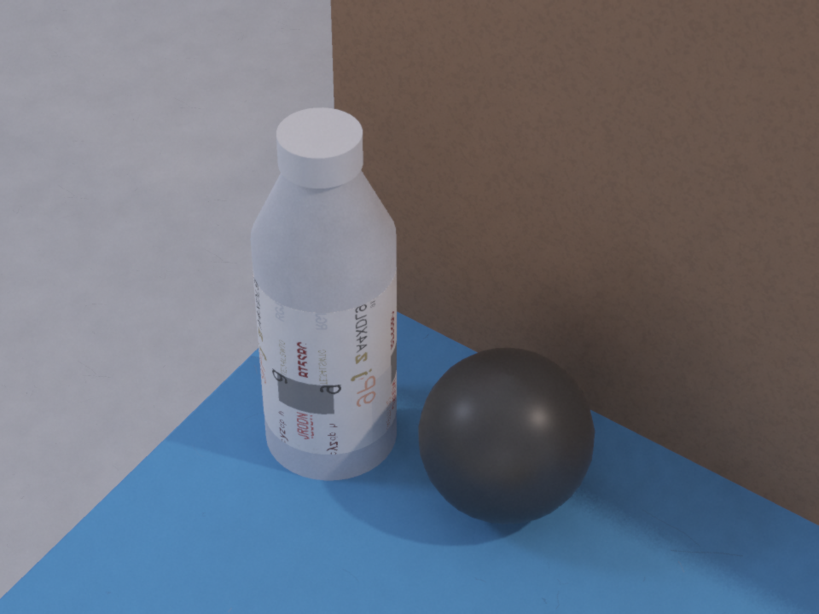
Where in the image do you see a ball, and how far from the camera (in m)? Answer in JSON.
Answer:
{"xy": [506, 436], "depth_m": 0.596}

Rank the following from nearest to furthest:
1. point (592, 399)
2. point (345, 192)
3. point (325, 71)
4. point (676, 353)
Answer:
point (345, 192), point (676, 353), point (592, 399), point (325, 71)

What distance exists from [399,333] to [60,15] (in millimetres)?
1762

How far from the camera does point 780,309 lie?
0.59 metres

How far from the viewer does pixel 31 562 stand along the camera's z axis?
5.310 feet

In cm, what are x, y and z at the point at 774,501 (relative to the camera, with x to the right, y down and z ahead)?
(14.2, 7.6, 64.8)

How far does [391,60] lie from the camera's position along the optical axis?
2.120 ft

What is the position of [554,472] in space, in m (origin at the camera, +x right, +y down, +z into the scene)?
(0.053, 0.060, 0.602)

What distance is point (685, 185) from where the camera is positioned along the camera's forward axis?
1.927ft

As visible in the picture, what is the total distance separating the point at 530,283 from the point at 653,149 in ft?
0.33

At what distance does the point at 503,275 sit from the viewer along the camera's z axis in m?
0.67

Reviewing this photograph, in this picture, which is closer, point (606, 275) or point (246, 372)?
point (606, 275)

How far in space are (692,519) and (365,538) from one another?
0.415 feet

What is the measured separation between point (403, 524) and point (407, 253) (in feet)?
0.41

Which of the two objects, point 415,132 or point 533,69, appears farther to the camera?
point 415,132

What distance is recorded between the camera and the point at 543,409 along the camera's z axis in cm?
60.0

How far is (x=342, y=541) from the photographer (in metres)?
0.63

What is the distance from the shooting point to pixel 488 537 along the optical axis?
63.5cm
